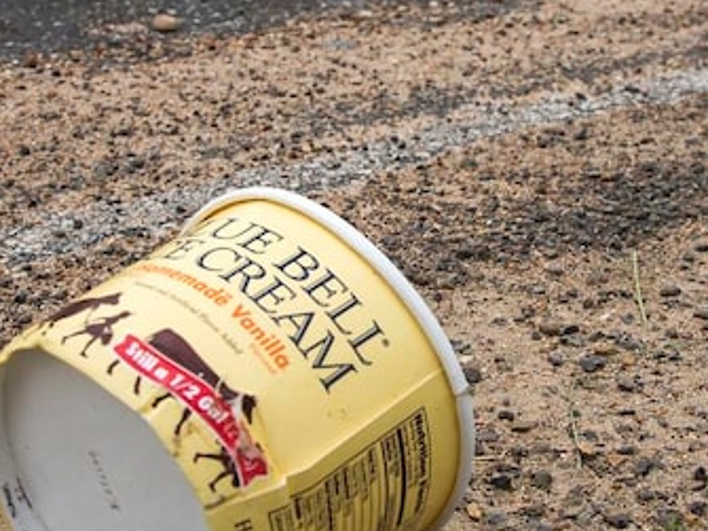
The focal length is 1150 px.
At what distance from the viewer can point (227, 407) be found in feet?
5.30

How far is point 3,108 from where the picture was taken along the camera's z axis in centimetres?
380

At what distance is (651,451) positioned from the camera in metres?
2.29

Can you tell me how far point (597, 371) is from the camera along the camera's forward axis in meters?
2.55

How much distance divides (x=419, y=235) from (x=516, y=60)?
57.9 inches

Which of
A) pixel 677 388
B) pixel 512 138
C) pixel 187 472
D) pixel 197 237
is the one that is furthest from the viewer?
pixel 512 138

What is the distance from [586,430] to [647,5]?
3140 millimetres

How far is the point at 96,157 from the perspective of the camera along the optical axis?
11.4ft

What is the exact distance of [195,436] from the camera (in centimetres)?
159

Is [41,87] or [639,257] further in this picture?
[41,87]

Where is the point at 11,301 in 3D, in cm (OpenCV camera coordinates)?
(-79, 8, 279)

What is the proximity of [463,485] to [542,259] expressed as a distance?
117 cm

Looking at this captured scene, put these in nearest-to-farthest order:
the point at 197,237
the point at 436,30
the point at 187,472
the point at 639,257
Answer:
the point at 187,472, the point at 197,237, the point at 639,257, the point at 436,30

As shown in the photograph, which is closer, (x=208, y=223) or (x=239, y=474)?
(x=239, y=474)

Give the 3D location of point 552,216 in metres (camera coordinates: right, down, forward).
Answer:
(0.56, -0.14, 3.19)

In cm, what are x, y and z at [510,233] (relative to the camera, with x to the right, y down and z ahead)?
(43, -9, 309)

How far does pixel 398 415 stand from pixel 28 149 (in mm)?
2125

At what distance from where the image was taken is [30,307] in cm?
277

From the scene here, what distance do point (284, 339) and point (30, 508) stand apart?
0.55 m

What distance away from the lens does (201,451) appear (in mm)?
1586

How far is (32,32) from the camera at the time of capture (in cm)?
447

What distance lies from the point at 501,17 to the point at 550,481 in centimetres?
294

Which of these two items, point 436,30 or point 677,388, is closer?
point 677,388
